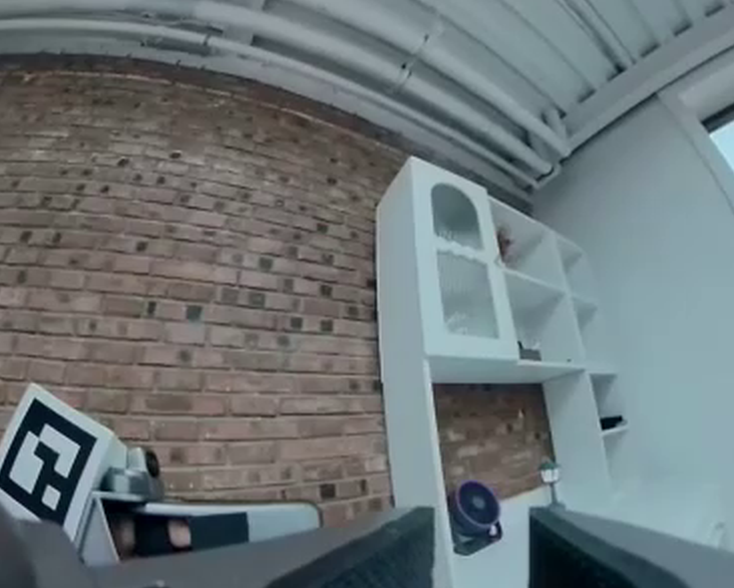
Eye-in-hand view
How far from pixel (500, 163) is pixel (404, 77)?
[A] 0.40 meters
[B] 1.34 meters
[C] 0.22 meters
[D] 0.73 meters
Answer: D
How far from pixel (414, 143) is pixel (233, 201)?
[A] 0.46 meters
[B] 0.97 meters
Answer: B
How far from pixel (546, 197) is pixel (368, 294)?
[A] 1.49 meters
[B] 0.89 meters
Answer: A
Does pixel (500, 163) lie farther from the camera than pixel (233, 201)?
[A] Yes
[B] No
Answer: A
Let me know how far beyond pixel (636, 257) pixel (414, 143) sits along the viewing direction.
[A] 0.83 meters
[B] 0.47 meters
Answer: B
